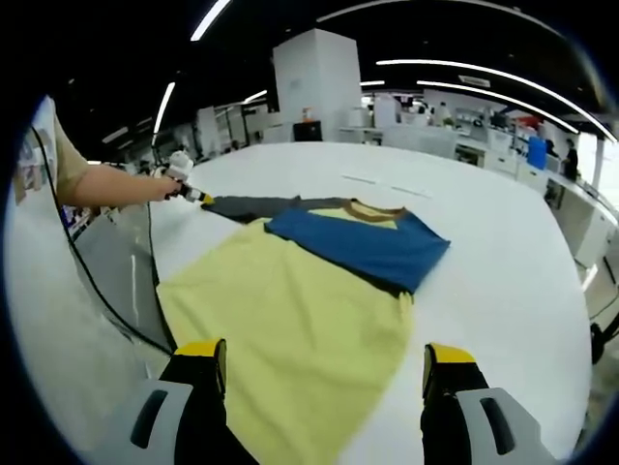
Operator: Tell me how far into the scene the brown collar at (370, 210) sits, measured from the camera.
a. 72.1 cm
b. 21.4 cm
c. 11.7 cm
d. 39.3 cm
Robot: d
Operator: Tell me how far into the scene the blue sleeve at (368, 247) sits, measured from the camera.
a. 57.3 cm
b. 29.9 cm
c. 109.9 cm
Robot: b
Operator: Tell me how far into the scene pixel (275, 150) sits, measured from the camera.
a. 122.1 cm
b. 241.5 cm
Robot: a
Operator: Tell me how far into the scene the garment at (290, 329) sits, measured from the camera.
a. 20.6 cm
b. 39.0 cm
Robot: a
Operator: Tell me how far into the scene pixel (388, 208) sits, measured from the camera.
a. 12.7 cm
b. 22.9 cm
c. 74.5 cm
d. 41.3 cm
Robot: d
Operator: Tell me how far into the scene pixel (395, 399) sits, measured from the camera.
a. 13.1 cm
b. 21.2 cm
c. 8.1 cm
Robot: a
